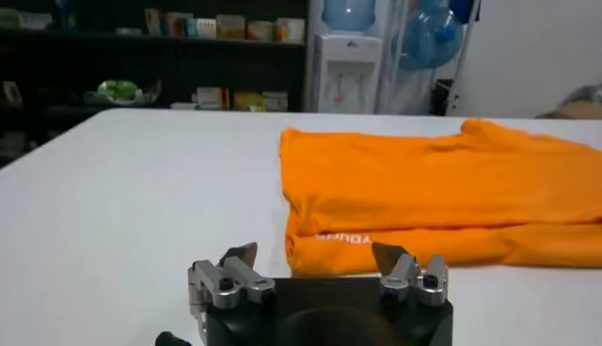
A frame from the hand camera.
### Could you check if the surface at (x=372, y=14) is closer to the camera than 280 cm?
Yes

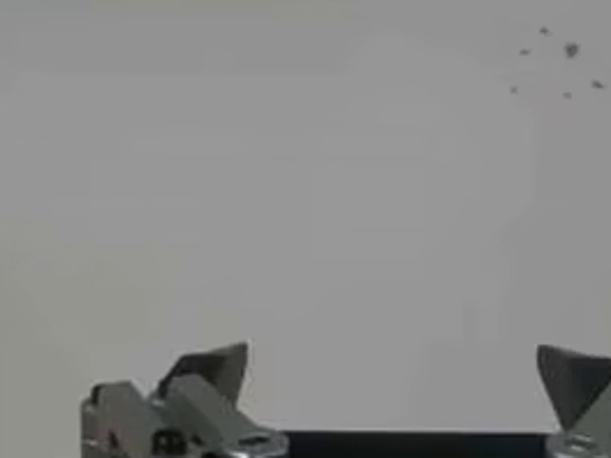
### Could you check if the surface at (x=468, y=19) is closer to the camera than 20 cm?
No

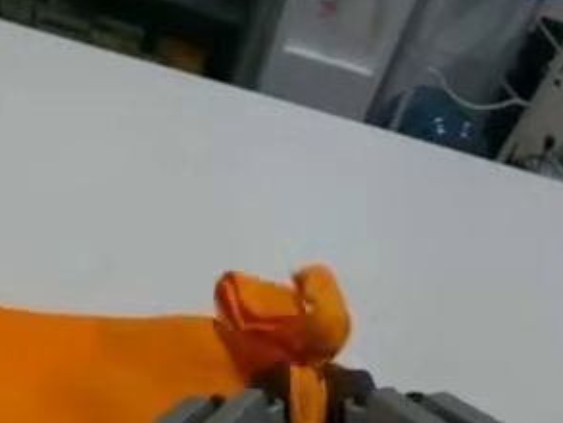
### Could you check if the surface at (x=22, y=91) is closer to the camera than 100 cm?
Yes

